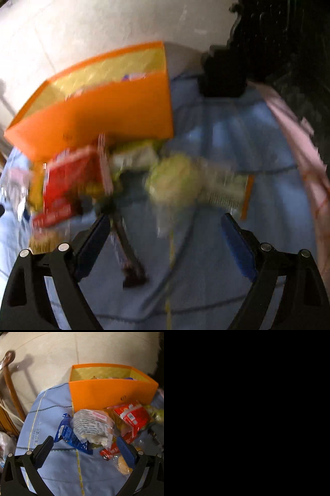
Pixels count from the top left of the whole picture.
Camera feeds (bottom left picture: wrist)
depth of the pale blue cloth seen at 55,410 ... 10.9 inches
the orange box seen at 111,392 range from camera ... 7.8 inches
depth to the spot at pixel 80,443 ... 6.7 inches
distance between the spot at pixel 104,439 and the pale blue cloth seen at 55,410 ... 8.2 inches
